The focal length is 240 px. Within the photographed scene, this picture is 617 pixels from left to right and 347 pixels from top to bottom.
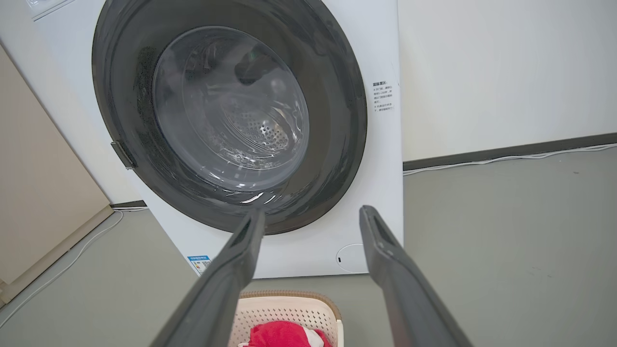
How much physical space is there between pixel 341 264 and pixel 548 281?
17.52 inches

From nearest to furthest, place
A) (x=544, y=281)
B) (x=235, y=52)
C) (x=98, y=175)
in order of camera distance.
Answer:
(x=235, y=52), (x=544, y=281), (x=98, y=175)

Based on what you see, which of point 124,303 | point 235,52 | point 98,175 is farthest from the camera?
point 98,175

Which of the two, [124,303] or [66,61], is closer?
[66,61]

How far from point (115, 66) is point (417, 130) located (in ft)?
2.873

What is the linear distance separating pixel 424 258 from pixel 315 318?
326 millimetres

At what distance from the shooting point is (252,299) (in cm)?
49.4

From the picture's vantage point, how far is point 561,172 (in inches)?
28.10

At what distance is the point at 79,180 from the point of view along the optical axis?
1036 millimetres

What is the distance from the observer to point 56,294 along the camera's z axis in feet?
2.832

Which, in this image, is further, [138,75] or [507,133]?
[507,133]

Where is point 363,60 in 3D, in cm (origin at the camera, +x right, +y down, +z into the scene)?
(8.4, -17.0, 34.7)

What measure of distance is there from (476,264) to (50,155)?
4.908ft

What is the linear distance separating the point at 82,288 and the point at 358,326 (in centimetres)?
104.9

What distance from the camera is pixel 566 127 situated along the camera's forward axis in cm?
76.5

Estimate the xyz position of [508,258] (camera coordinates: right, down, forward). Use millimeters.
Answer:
(480, 201, 540)

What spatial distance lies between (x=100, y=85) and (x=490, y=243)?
2.993 ft

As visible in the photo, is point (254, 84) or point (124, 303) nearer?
point (254, 84)

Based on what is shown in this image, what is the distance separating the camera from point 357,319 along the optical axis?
51.8cm

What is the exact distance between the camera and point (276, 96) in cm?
41.1

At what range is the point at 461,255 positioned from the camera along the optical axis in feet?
1.916

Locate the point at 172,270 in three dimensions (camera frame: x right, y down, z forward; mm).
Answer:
(-476, 339, 813)

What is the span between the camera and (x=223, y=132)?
475 mm
